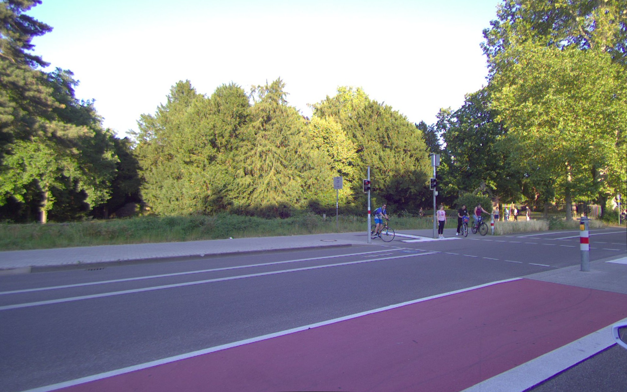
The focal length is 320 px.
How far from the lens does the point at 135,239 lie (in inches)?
550

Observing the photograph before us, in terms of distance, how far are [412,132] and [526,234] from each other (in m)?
26.5

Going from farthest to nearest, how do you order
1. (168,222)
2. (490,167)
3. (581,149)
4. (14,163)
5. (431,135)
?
(431,135) → (490,167) → (14,163) → (581,149) → (168,222)

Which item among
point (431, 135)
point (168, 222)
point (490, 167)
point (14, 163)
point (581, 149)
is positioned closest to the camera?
point (168, 222)

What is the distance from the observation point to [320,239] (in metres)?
14.3

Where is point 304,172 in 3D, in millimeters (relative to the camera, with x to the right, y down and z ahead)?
(-1288, -2764, 35723)

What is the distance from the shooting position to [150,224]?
50.1ft

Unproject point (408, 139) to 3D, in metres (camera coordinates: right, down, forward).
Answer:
(11.54, -7.02, 40.04)

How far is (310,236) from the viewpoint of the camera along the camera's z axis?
15.4 meters

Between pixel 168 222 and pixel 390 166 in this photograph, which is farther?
pixel 390 166

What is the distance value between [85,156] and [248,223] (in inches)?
1092

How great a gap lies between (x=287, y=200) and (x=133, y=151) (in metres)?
24.1

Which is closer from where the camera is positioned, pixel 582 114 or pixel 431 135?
pixel 582 114

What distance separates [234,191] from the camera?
34.2 m

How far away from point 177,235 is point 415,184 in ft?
97.0

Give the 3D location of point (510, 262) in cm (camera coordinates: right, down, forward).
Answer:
(520, 164, 858)

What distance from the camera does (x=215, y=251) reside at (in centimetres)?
1107

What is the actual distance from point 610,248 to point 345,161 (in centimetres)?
3036

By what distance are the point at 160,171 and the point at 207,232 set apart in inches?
1087

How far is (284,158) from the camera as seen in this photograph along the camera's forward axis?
122ft

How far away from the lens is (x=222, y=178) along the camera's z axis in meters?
32.7

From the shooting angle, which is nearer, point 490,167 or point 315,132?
point 315,132

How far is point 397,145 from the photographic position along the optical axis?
40951 millimetres
